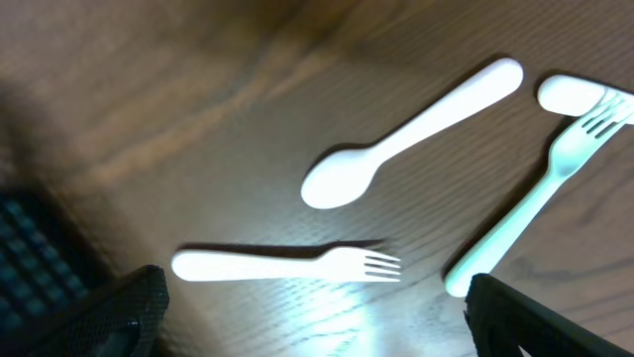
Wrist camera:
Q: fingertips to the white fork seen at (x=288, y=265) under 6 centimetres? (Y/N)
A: N
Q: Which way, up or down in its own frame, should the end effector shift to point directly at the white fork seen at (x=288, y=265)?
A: down
